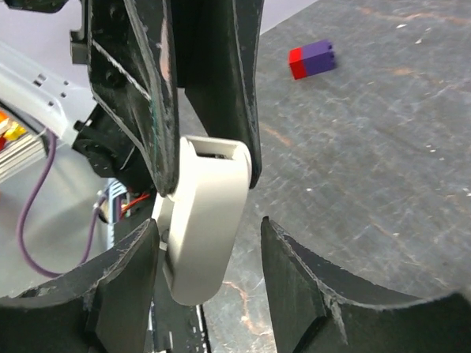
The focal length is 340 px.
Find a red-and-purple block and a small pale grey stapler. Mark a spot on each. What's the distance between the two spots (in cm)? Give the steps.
Red-and-purple block: pixel (310, 60), depth ≈ 48.4 cm
Small pale grey stapler: pixel (205, 206), depth ≈ 12.0 cm
Gap across the image ≈ 23.5 cm
Depth gap = 48.4 - 12.0 = 36.4 cm
Distance = sqrt(gap across the image^2 + depth gap^2) = sqrt(23.5^2 + 36.4^2) = 43.3 cm
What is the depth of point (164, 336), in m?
0.38
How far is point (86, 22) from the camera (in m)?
0.16
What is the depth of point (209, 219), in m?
0.12
